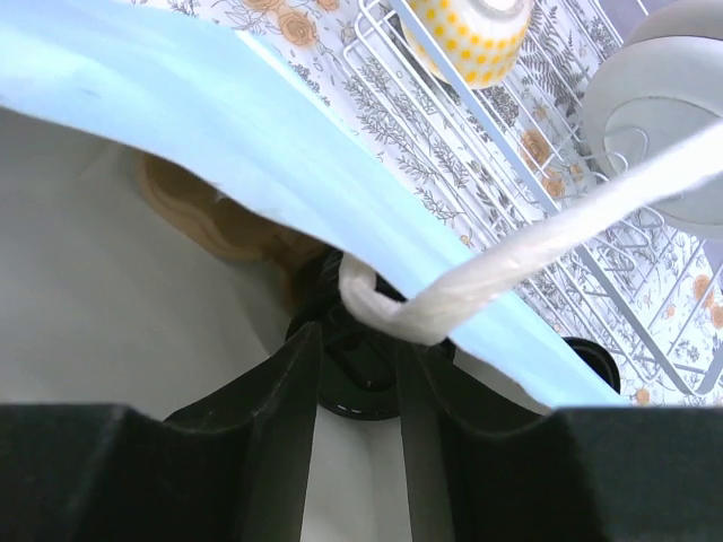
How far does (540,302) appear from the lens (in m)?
0.430

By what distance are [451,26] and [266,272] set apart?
0.787 ft

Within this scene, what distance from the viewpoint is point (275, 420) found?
0.243 feet

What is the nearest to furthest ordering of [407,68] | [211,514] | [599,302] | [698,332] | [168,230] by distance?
[211,514] → [168,230] → [407,68] → [599,302] → [698,332]

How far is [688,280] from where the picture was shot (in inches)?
20.36

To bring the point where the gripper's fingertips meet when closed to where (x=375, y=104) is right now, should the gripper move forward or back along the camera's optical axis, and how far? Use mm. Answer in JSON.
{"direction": "forward", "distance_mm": 226}

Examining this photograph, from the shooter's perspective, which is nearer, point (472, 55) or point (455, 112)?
point (472, 55)

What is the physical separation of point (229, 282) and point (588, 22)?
1.551 feet

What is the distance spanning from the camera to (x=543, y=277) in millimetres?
433

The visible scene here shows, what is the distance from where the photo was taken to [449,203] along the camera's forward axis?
0.397 metres

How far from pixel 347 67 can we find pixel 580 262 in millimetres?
297

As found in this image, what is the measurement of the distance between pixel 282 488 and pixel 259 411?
0.016m

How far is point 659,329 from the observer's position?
49.2cm

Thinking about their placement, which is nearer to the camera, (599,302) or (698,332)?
(599,302)

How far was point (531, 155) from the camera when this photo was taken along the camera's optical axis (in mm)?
437

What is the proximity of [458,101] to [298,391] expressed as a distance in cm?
37.4

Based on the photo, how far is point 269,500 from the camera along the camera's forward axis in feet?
0.226

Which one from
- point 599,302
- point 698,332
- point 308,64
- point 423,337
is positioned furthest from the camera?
point 698,332

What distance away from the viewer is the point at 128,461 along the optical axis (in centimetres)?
3.4

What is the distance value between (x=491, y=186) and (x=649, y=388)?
0.290m

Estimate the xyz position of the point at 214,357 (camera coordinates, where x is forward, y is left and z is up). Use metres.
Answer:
(0.315, 0.105, -0.058)

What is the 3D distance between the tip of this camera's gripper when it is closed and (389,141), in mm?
267

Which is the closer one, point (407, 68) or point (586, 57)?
point (407, 68)

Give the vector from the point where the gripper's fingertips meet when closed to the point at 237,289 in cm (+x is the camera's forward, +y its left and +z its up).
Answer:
(17.6, 9.0, 0.9)

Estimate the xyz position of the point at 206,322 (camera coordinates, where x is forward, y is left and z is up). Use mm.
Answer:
(317, 111, -33)

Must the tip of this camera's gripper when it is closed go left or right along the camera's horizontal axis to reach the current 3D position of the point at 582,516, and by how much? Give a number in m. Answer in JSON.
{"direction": "right", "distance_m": 0.017}

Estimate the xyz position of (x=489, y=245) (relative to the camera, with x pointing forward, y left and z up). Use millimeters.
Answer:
(411, -118, 28)
